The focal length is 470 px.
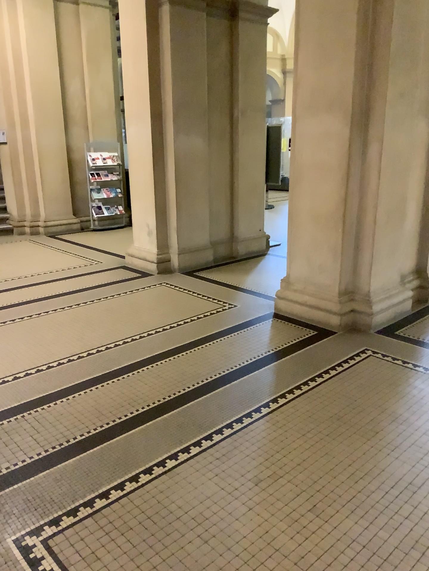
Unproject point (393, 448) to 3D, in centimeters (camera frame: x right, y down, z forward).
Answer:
(93, 87, 245)

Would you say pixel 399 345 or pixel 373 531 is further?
pixel 399 345

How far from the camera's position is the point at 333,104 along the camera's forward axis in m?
3.78

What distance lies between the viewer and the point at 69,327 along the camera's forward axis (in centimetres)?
414

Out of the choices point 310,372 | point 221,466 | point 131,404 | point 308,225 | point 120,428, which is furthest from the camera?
point 308,225

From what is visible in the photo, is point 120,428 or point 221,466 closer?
point 221,466

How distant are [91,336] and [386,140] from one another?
292 centimetres

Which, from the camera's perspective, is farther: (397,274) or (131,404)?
(397,274)

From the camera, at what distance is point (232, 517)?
2.01m

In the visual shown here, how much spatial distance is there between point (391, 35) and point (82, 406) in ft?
11.6

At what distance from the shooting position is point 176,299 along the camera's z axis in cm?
488

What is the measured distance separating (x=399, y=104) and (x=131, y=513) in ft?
11.6

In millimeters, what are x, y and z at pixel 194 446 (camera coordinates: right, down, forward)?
(-101, 878, 2494)

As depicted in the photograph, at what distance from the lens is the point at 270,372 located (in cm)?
332

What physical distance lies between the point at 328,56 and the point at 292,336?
88.3 inches

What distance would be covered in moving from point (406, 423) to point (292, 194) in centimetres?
225

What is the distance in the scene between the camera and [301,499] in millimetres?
2109

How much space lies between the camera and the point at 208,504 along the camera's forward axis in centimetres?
208

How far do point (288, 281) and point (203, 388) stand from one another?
1691 millimetres

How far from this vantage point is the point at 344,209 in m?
3.98

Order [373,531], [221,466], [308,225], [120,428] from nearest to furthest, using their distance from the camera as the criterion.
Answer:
[373,531] < [221,466] < [120,428] < [308,225]

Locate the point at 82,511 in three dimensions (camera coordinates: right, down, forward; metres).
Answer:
(-0.57, 1.00, 2.05)

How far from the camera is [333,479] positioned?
223cm
